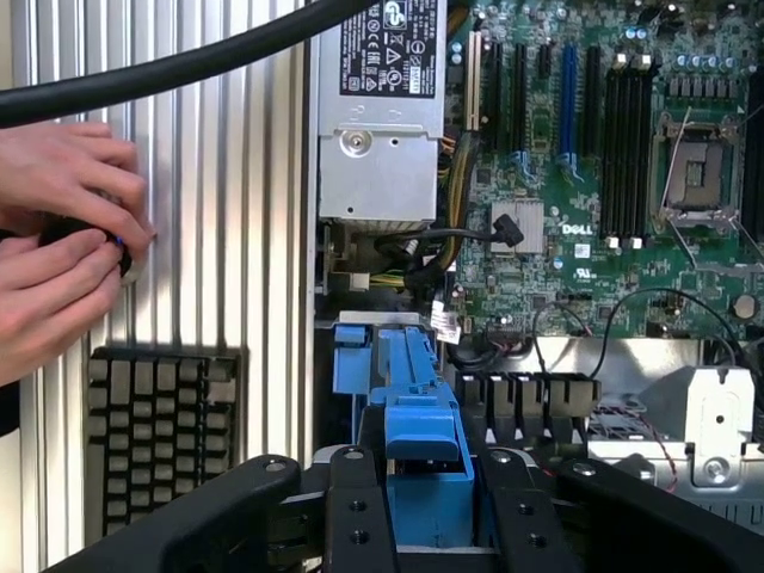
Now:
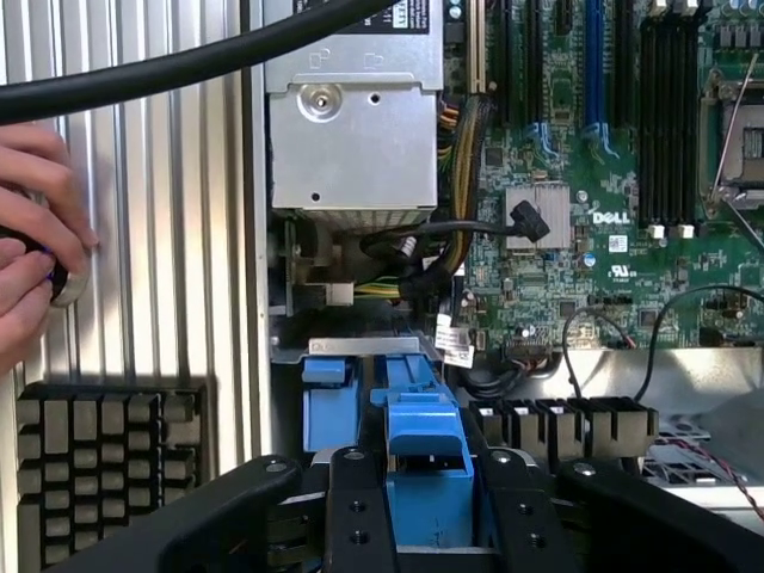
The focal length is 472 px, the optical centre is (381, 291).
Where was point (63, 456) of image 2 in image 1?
[125, 406]
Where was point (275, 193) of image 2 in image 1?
[321, 207]
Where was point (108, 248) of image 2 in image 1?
[164, 240]
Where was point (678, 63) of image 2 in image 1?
[635, 107]
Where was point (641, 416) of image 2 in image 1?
[588, 385]
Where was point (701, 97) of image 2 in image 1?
[653, 134]
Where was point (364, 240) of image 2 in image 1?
[378, 240]
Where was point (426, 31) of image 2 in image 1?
[433, 97]
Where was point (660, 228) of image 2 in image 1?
[615, 240]
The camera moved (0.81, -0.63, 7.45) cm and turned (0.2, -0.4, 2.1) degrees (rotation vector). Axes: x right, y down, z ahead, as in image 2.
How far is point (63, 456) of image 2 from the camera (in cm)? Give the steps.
Match in image 1: (125, 406)
Lens distortion: small
Corrected for the turn = (125, 406) rotated by (-0.2, 0.4, -2.1) degrees = (133, 417)
Parallax in x = 133 − 63 = 70 px
Pixels from centre = 133 − 381 = -248 px
Depth = (focal length × move right − pixels from centre × move ahead) / parallax = (472 × 0.81 − (-248) × 7.45) / 70 = (382.32 − (-1847.6)) / 70 = 2229.92 / 70 = 31.9 cm
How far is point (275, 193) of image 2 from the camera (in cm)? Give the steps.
Match in image 1: (321, 207)
Lens distortion: small
Corrected for the turn = (321, 207) rotated by (-0.2, 0.4, -2.1) degrees = (321, 211)
Parallax in x = 321 − 275 = 46 px
Pixels from centre = 321 − 381 = -60 px
Depth = (focal length × move right − pixels from centre × move ahead) / parallax = (472 × 0.81 − (-60) × 7.45) / 46 = (382.32 − (-447)) / 46 = 829.32 / 46 = 18.0 cm
